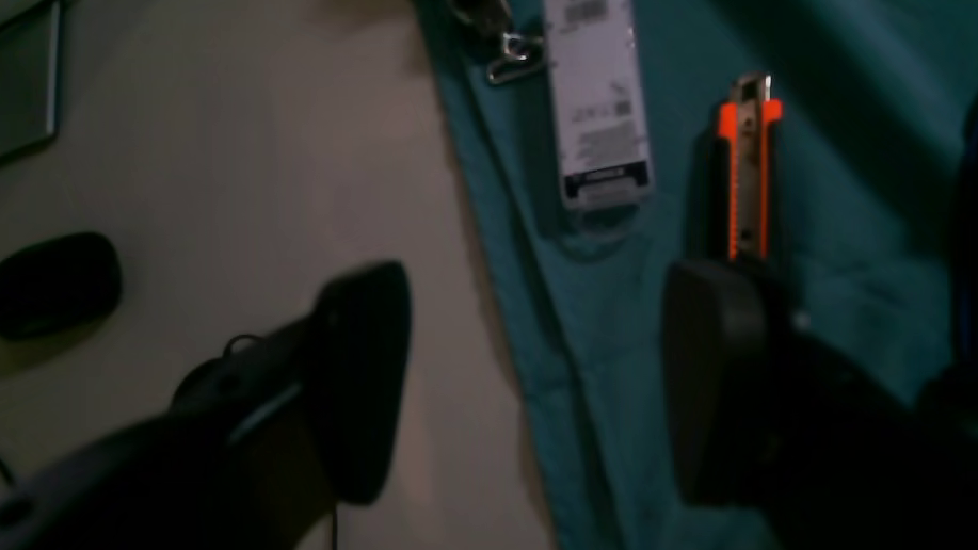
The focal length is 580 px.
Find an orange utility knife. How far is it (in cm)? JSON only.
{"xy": [748, 215], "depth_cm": 28.5}
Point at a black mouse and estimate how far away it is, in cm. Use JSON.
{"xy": [51, 290], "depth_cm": 42.4}
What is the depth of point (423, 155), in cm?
35.2
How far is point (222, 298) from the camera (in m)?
0.393
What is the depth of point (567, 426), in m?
0.312
